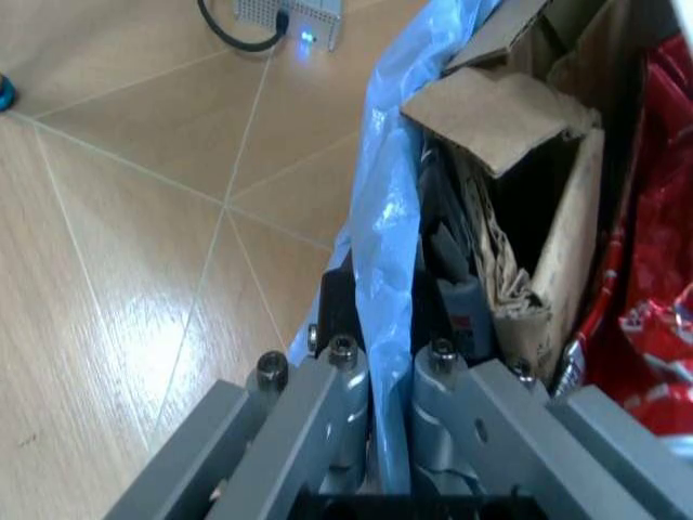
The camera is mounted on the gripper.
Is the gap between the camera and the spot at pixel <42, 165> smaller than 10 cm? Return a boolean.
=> False
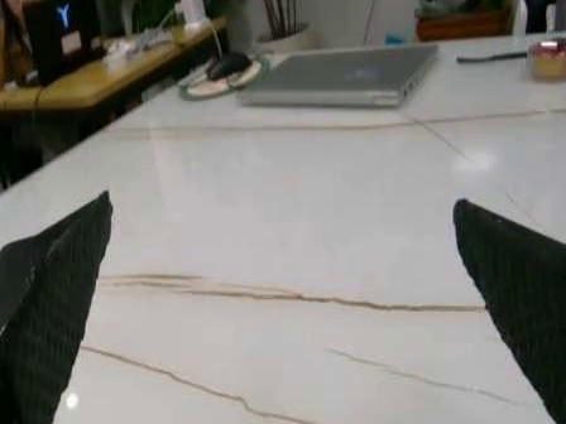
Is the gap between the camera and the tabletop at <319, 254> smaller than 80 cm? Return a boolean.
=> True
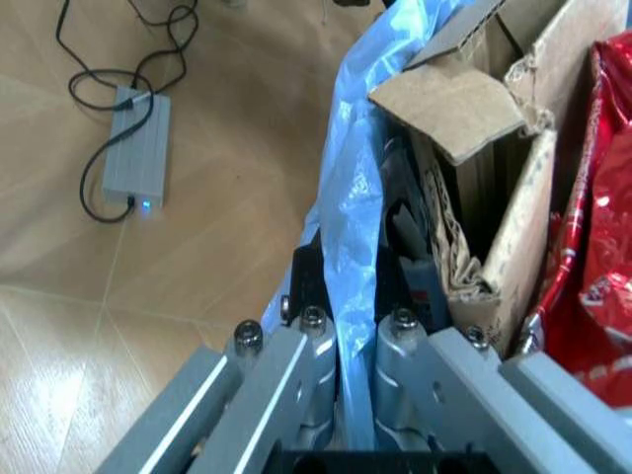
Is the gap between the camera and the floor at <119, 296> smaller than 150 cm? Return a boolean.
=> True
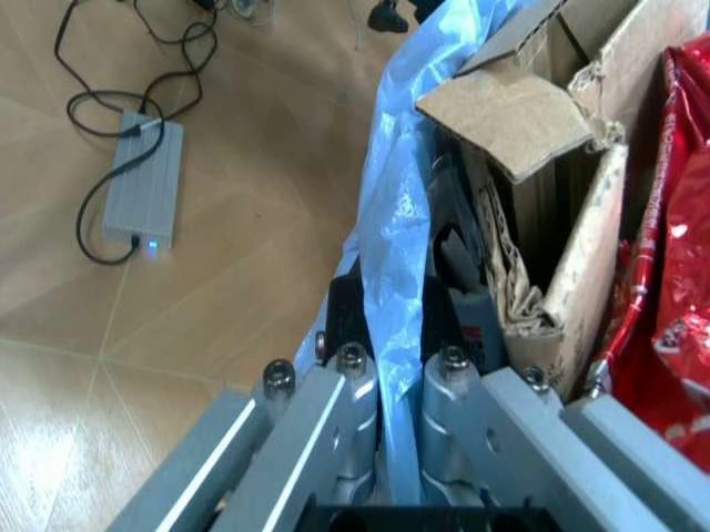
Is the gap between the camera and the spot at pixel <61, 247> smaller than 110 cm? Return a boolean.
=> True
